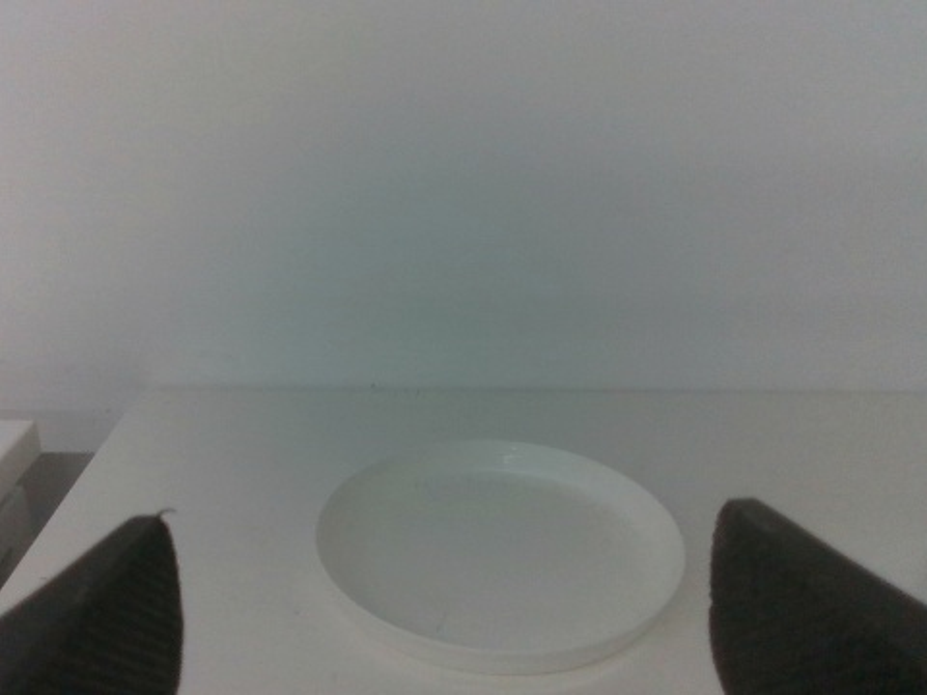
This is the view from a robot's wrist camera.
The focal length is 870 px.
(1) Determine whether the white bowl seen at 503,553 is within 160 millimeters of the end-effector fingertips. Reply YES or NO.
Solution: NO
